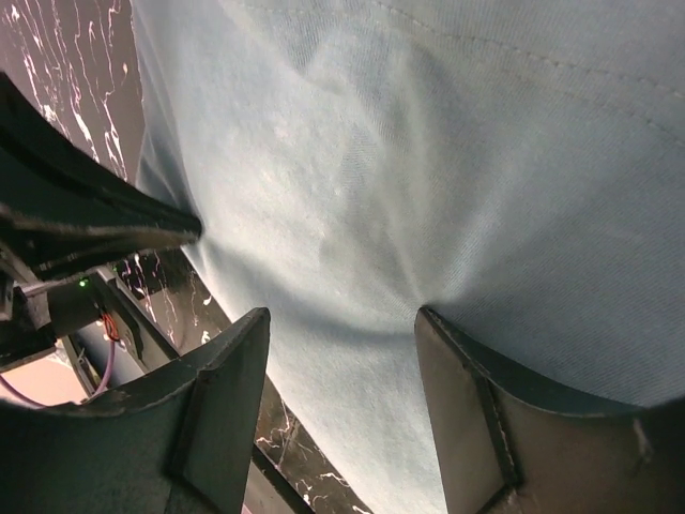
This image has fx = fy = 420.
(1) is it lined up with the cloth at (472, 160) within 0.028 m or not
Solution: nope
